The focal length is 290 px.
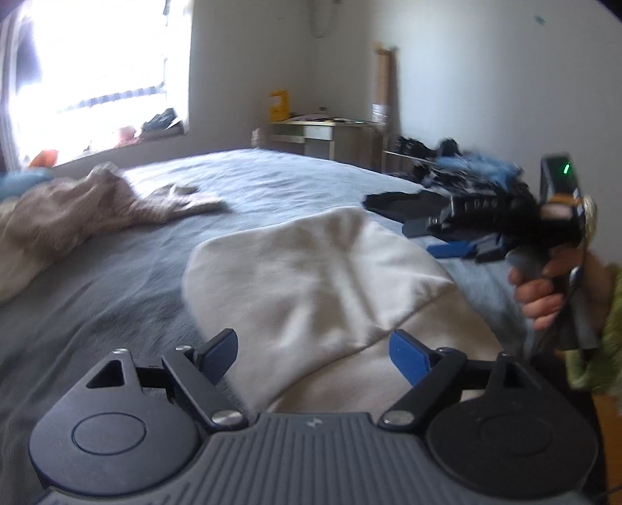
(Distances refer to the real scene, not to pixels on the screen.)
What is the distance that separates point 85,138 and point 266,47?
72.63 inches

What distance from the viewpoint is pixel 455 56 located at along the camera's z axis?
4.405 feet

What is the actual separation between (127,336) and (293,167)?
0.932 metres

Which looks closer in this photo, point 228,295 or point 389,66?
point 228,295

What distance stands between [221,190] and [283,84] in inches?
77.09

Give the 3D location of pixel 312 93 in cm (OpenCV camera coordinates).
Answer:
(-1.2, -156.8, 235.2)

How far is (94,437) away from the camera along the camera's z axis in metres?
0.041

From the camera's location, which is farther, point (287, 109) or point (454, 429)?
point (287, 109)

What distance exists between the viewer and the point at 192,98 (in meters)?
1.855

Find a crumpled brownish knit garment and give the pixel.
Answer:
[78,218]

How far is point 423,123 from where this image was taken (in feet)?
5.679

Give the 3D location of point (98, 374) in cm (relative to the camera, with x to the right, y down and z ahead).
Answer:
(-6.8, 3.5, 6.7)

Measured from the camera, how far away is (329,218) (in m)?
0.357

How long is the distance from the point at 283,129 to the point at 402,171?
1.024 metres

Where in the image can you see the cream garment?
(319, 288)

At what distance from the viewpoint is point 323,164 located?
46.02 inches

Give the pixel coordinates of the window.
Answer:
[97, 70]

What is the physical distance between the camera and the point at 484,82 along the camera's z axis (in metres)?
1.277

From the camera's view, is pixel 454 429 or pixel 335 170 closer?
pixel 454 429

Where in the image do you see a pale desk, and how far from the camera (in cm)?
(319,134), 193.7 cm

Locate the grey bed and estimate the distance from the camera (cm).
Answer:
(272, 183), 84.4 cm

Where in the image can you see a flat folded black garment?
(404,202)

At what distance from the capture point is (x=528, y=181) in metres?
1.293
